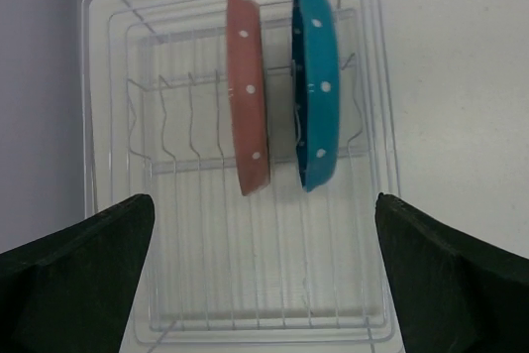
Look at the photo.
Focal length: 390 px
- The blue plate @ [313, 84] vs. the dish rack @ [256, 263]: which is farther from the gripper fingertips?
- The dish rack
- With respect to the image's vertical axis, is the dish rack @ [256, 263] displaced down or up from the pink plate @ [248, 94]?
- Down
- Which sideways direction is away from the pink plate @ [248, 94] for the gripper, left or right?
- Right
